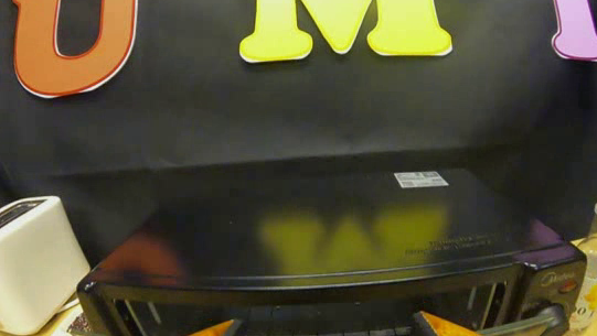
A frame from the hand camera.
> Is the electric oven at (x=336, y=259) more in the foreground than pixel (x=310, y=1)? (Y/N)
Y.
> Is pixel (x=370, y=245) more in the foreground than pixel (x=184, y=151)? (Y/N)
Y.
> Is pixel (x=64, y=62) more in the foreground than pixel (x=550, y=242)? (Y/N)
N.
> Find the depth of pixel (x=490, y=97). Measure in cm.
49.4 centimeters.
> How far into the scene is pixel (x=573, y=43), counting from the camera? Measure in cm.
46.6 centimeters.
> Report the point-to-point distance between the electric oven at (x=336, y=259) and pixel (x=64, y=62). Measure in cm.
55.6 centimeters.
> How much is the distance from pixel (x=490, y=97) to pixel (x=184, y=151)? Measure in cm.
48.4 centimeters.
